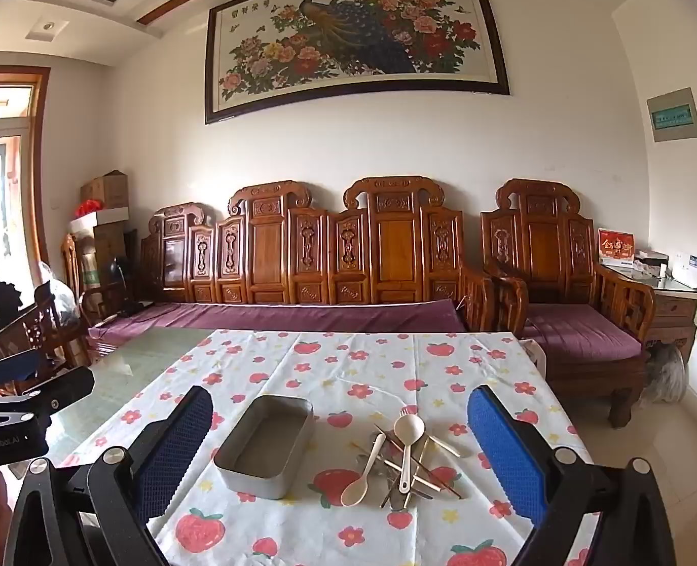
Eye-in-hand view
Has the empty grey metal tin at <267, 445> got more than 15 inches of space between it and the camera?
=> Yes.
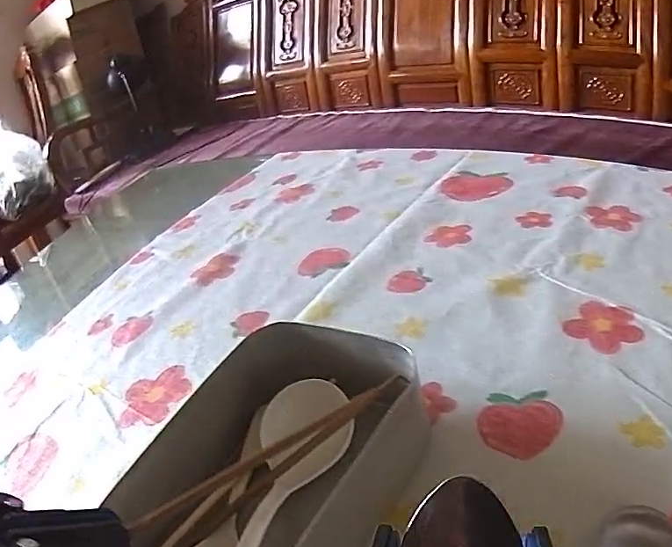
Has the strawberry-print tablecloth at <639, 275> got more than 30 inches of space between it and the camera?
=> No.
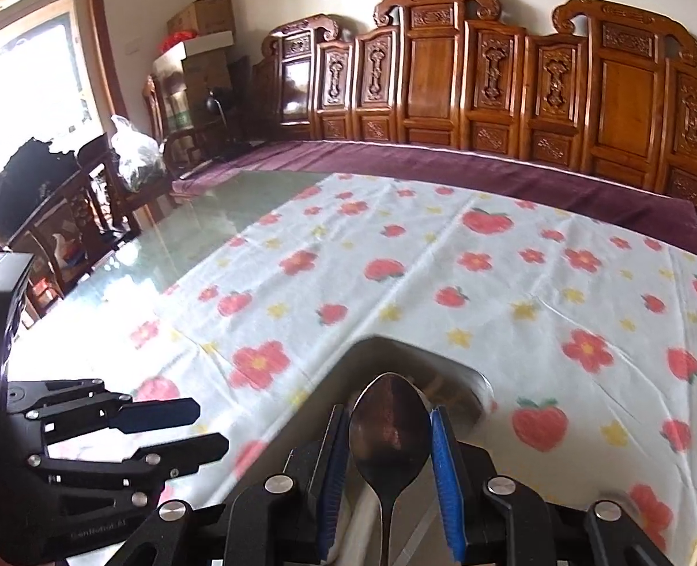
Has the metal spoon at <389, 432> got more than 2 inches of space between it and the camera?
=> Yes.
